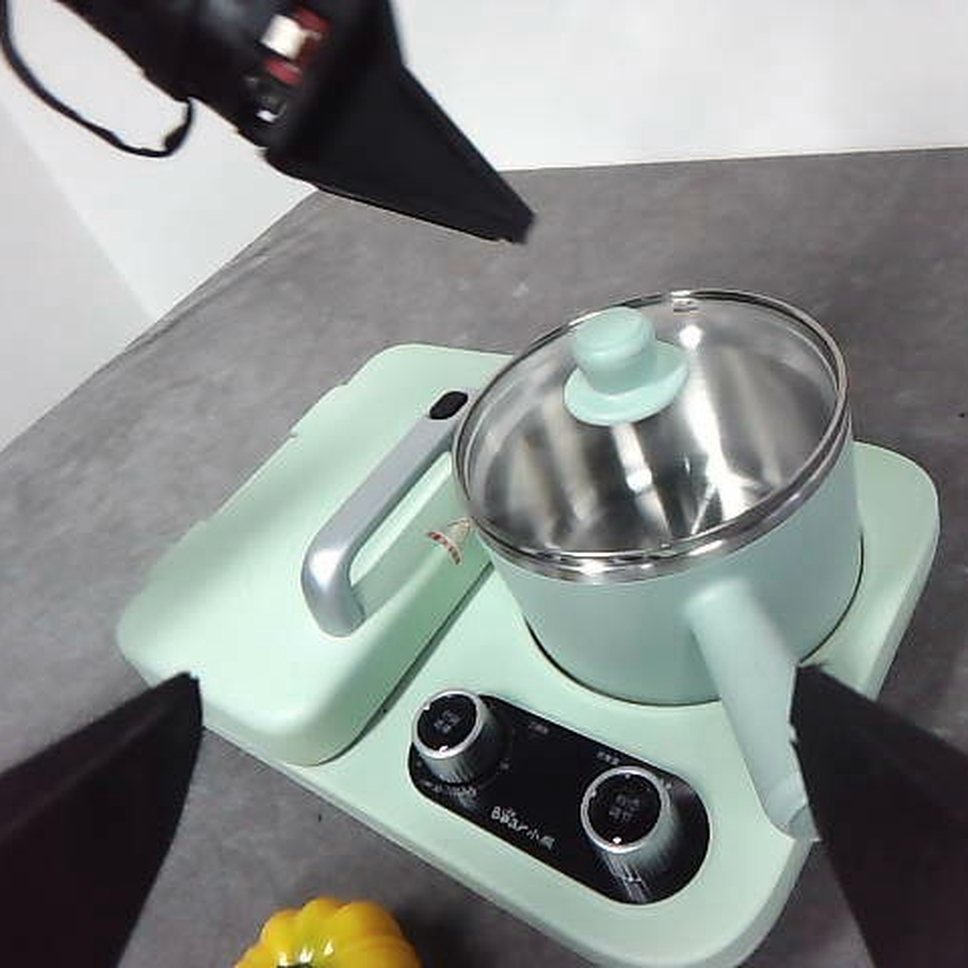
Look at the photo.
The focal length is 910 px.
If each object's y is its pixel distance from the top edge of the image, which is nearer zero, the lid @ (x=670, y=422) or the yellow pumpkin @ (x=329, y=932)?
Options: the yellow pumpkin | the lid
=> the lid
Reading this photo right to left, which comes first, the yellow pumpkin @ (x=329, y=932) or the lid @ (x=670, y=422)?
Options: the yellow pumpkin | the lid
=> the lid
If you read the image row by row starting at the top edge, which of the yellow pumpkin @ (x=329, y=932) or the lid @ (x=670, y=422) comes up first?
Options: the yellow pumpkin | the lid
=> the lid
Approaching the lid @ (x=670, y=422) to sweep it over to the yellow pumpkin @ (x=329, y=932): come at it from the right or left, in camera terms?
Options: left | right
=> right
